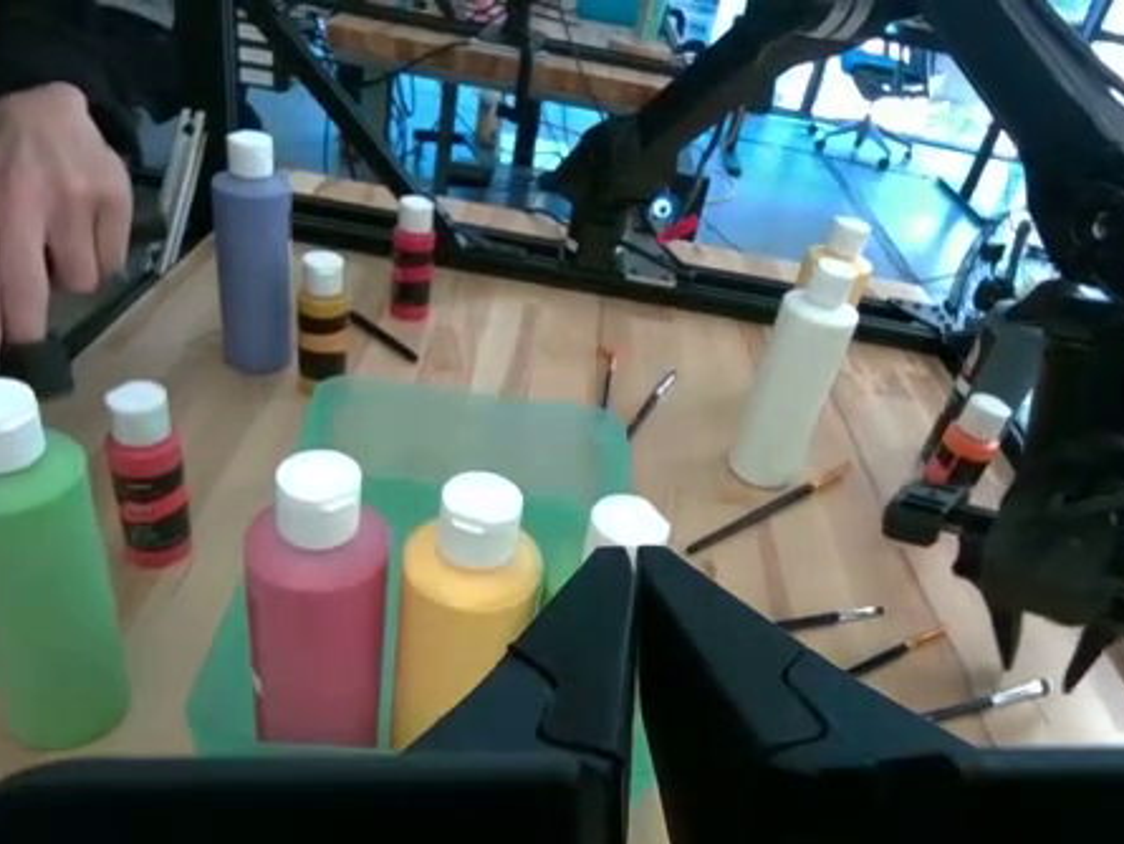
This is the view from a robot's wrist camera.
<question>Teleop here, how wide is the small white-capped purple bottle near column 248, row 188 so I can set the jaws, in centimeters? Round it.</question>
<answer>Close to 5 centimeters.</answer>
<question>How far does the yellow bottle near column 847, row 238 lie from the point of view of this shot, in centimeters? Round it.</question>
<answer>Roughly 60 centimeters.</answer>
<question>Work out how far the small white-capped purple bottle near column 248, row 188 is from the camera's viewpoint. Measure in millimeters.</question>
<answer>Depth: 522 millimeters.</answer>
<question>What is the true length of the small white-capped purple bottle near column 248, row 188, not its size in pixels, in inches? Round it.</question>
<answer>It measures roughly 6 inches.</answer>
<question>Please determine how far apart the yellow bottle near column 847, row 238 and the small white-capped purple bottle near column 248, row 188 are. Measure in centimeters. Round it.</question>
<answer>Around 41 centimeters, point to point.</answer>
